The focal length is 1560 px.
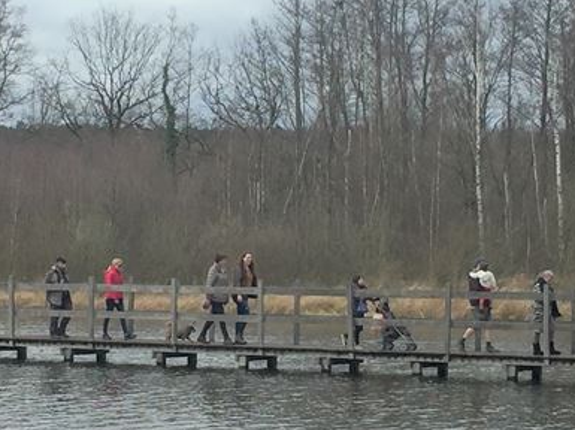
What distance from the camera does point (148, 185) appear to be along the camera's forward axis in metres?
62.0

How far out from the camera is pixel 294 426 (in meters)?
22.6

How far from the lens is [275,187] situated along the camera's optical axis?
6377cm

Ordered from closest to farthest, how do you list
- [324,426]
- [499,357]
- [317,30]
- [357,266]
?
[324,426], [499,357], [357,266], [317,30]

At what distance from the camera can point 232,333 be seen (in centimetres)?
3824

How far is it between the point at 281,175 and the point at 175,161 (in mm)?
5823

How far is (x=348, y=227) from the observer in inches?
2223

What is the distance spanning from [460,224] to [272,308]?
42.8ft

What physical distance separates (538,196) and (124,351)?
2445cm

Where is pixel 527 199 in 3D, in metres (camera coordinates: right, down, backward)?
(8.67, -0.56, -56.82)

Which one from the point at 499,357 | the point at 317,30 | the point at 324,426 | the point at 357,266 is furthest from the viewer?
the point at 317,30

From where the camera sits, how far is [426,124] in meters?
61.4

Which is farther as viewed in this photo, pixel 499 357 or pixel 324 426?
pixel 499 357

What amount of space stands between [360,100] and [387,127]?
6.15 feet

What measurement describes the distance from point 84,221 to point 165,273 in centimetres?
438

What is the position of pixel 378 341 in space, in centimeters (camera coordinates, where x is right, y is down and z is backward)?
(194, 269, -3325)

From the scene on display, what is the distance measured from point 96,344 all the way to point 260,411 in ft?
25.6

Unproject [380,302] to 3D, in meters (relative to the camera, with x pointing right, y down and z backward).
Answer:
(1.88, 1.78, -31.87)

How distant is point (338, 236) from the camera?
5584 centimetres

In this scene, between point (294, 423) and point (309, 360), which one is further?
point (309, 360)

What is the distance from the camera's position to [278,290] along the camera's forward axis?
2968 cm

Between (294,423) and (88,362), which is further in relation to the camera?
(88,362)

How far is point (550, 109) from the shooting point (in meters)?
57.0
